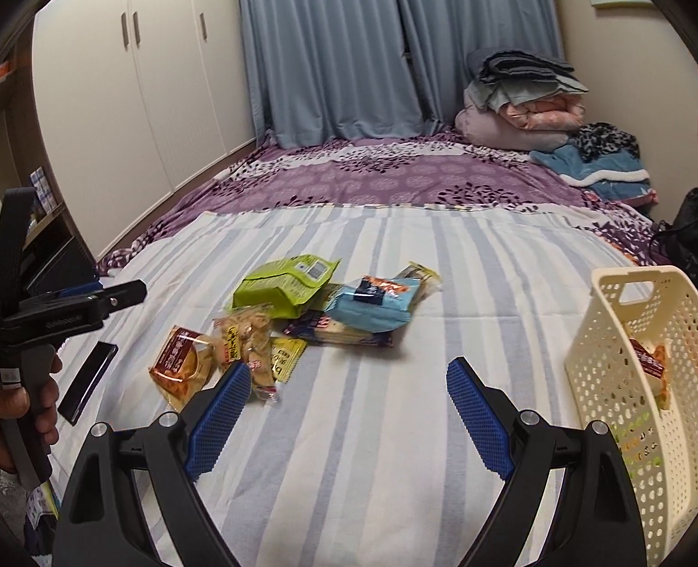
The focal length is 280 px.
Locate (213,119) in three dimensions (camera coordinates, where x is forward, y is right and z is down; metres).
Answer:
(1.039, -0.652, -0.790)

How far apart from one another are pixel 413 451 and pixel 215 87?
5.023 ft

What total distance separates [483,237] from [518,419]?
1.368 feet

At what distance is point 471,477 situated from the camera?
0.523 ft

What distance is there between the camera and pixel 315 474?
183mm

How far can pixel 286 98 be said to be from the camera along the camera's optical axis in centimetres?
126.0

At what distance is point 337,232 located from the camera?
0.494 meters

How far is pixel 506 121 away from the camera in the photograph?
3.117 feet

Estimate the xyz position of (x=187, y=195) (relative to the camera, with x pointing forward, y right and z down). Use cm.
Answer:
(96.6, -67.3, -36.6)

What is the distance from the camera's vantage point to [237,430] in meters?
0.223

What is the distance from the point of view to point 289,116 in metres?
1.326

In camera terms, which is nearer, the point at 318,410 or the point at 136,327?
the point at 318,410

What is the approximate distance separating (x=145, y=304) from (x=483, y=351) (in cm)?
53.7

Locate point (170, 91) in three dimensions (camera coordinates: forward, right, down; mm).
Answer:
(738, -724, -780)

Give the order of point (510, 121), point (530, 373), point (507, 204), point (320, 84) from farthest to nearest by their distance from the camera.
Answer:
1. point (320, 84)
2. point (510, 121)
3. point (507, 204)
4. point (530, 373)

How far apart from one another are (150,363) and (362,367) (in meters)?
0.292

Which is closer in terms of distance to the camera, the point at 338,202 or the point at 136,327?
the point at 136,327

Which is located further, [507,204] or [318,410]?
[507,204]

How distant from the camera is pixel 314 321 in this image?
0.295m

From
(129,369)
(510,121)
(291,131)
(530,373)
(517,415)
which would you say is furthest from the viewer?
(291,131)

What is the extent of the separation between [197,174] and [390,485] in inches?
50.14

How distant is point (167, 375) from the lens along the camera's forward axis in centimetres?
24.2

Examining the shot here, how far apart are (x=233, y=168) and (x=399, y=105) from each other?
3.014ft
